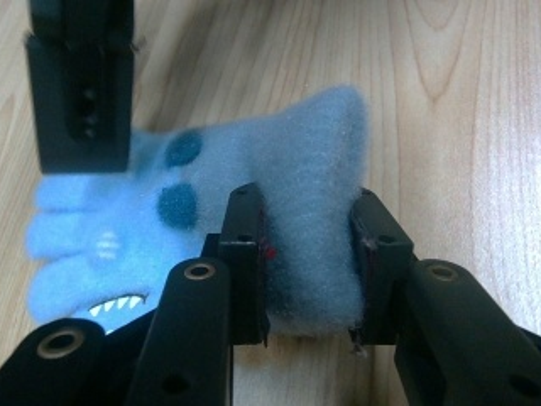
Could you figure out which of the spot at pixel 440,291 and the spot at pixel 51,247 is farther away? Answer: The spot at pixel 51,247.
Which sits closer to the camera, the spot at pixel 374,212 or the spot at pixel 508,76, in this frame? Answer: The spot at pixel 374,212.
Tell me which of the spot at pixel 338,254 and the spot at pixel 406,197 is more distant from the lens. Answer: The spot at pixel 406,197.
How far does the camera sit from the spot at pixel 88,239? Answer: Around 0.117 m.
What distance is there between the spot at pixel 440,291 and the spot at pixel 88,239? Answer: Around 0.103 m.
